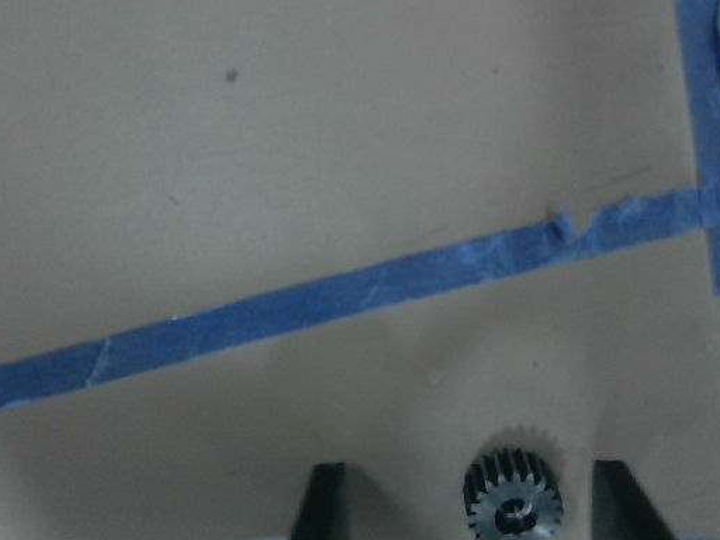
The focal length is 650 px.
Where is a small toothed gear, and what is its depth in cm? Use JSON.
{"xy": [512, 498], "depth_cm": 14.8}
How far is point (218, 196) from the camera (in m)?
0.136
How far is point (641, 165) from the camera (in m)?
0.137
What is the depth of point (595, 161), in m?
0.137
